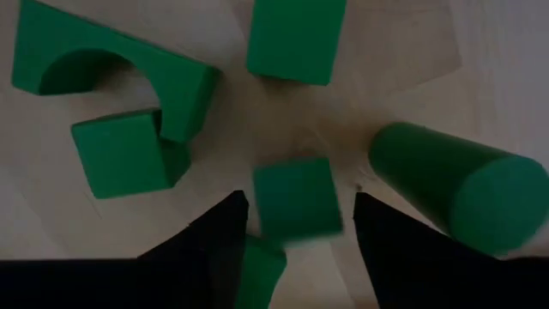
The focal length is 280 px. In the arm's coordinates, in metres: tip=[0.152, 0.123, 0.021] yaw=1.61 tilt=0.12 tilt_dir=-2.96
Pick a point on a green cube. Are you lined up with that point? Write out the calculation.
Green cube: at (298, 199)
Spot straight below the gripper: (303, 202)
Offset right in the image: about -0.003 m
Offset up in the image: about 0.002 m
Image right, in the arm's axes = (cos(yaw), sin(yaw)) = (cos(1.61), sin(1.61)) = (-0.039, 0.999)
Image up, in the arm's axes = (-sin(yaw), cos(yaw)) = (-0.999, -0.039)
Move = offset right * image right + offset up * image up = -0.003 * (-0.039, 0.999) + 0.002 * (-0.999, -0.039) = (-0.002, -0.003) m
Goal = tip + move = (0.152, 0.123) + (-0.002, -0.003) = (0.150, 0.120) m
Length of the move = sqrt((-0.002)^2 + (-0.003)^2) = 0.004 m
Lined up (within 0.02 m)? 0.004 < 0.02, so yes
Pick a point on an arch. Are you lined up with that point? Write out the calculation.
Arch: at (158, 70)
Spot straight below the gripper: (303, 202)
Offset right in the image: about -0.051 m
Offset up in the image: about 0.049 m
Image right, in the arm's axes = (cos(yaw), sin(yaw)) = (cos(1.61), sin(1.61)) = (-0.039, 0.999)
Image up, in the arm's axes = (-sin(yaw), cos(yaw)) = (-0.999, -0.039)
Move = offset right * image right + offset up * image up = -0.051 * (-0.039, 0.999) + 0.049 * (-0.999, -0.039) = (-0.047, -0.053) m
Goal = tip + move = (0.152, 0.123) + (-0.047, -0.053) = (0.105, 0.070) m
Length of the move = sqrt((-0.047)^2 + (-0.053)^2) = 0.071 m
Lined up (within 0.02 m)? 0.071 >= 0.02, so no
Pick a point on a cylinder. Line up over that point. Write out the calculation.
Cylinder: at (450, 184)
Spot straight below the gripper: (303, 202)
Offset right in the image: about 0.039 m
Offset up in the image: about 0.017 m
Image right, in the arm's axes = (cos(yaw), sin(yaw)) = (cos(1.61), sin(1.61)) = (-0.039, 0.999)
Image up, in the arm's axes = (-sin(yaw), cos(yaw)) = (-0.999, -0.039)
Move = offset right * image right + offset up * image up = 0.039 * (-0.039, 0.999) + 0.017 * (-0.999, -0.039) = (-0.019, 0.038) m
Goal = tip + move = (0.152, 0.123) + (-0.019, 0.038) = (0.133, 0.161) m
Length of the move = sqrt((-0.019)^2 + 0.038^2) = 0.042 m
Lined up before moving (within 0.02 m)? 0.042 >= 0.02, so no
